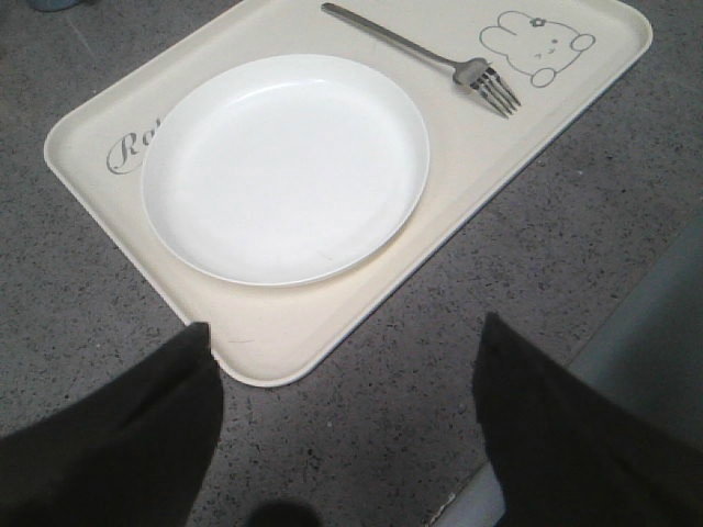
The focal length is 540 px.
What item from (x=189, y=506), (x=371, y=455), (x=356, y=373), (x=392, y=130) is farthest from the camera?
(x=392, y=130)

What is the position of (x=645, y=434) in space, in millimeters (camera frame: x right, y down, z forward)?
(40, 26, 74)

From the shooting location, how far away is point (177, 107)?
379mm

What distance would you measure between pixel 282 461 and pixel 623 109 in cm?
30.8

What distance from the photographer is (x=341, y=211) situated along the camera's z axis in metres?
0.342

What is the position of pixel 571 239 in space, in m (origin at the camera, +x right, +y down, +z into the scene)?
(0.129, 0.000, 0.318)

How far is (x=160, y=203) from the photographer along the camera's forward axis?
1.145 ft

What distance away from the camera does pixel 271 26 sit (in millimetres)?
444

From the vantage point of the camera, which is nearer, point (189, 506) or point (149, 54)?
point (189, 506)

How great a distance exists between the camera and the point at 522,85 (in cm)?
38.3

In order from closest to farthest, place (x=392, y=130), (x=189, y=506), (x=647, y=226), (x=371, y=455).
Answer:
(x=189, y=506), (x=371, y=455), (x=647, y=226), (x=392, y=130)

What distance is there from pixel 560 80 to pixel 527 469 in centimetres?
34.8

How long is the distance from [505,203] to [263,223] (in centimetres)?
15.3

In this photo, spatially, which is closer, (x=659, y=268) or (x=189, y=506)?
(x=189, y=506)

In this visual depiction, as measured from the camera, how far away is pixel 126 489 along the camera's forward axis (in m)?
0.074

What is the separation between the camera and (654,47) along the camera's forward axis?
390 mm

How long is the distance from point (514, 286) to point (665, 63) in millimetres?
211

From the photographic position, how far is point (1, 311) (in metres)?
0.331

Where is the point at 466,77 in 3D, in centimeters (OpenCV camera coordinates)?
(8.1, -11.5, 38.5)

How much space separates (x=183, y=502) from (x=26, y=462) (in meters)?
0.035

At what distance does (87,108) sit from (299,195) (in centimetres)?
18.1

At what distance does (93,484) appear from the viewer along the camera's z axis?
0.066 meters

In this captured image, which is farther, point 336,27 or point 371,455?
point 336,27
